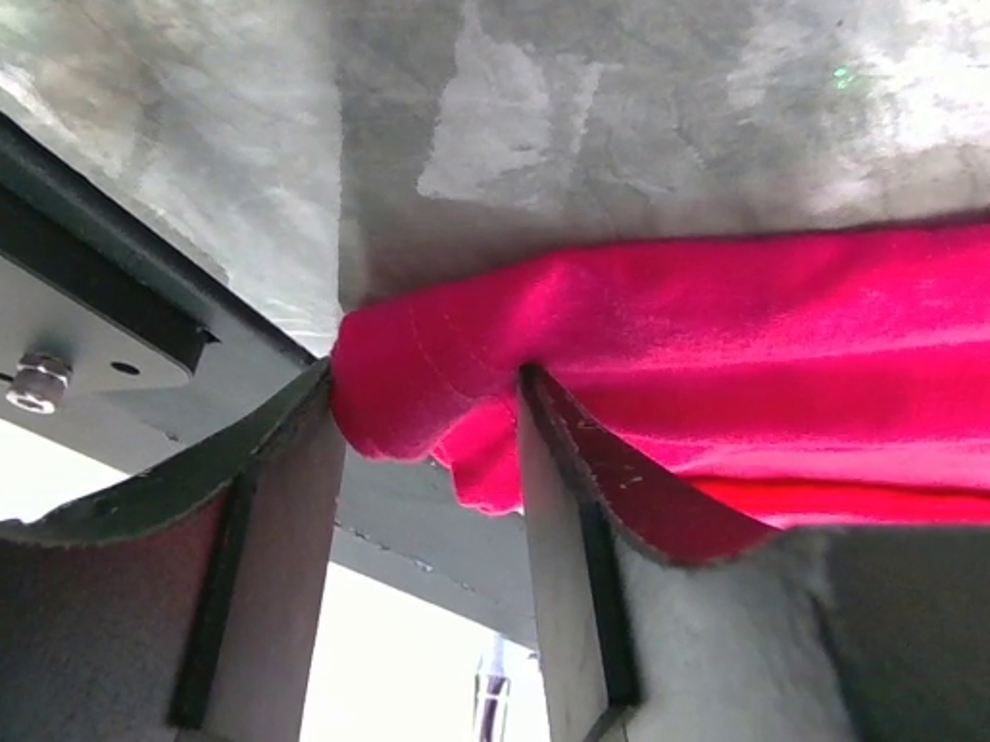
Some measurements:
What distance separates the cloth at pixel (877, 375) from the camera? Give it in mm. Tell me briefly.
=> The scene depth at the cloth is 124 mm.
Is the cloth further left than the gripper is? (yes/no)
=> no
